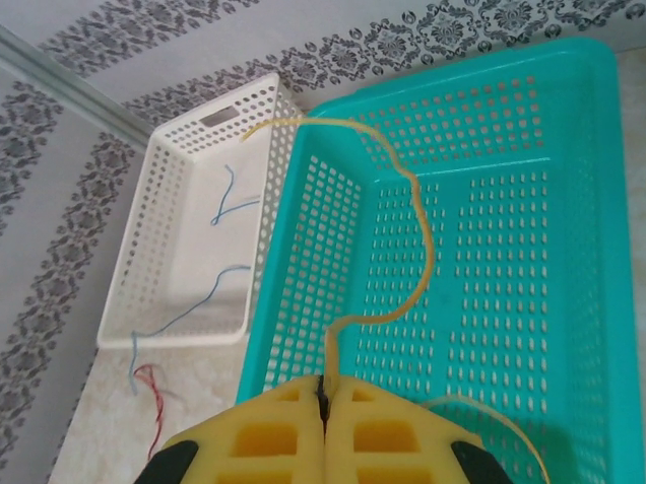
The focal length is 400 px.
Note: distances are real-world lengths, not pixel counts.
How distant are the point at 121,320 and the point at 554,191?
0.525 meters

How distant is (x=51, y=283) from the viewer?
638 mm

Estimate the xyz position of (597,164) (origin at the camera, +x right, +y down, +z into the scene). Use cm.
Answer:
(17.2, -4.8, 24.7)

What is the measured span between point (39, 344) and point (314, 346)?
0.512 meters

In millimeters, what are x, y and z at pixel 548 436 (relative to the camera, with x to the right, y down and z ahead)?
(165, 142, 287)

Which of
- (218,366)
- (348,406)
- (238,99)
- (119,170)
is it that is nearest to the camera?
(348,406)

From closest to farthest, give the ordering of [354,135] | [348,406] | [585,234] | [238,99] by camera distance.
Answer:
[348,406]
[585,234]
[354,135]
[238,99]

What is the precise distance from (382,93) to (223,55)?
0.254 meters

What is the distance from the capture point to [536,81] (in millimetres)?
304

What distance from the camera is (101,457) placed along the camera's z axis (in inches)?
21.33

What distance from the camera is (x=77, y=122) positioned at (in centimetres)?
66.3

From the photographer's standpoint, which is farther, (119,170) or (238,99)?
(119,170)

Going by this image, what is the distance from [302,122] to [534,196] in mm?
230

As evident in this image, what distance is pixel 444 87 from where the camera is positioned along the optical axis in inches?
13.17

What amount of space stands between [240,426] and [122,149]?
0.773 meters

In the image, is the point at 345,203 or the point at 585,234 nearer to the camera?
the point at 585,234

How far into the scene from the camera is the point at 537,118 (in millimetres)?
332

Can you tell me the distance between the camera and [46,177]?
0.629m

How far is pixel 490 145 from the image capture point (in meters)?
0.370

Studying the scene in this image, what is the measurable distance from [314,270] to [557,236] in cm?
21.4

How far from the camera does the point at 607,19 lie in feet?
1.130

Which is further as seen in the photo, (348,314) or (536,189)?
(348,314)

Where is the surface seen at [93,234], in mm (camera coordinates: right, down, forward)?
(-399, -12, 692)
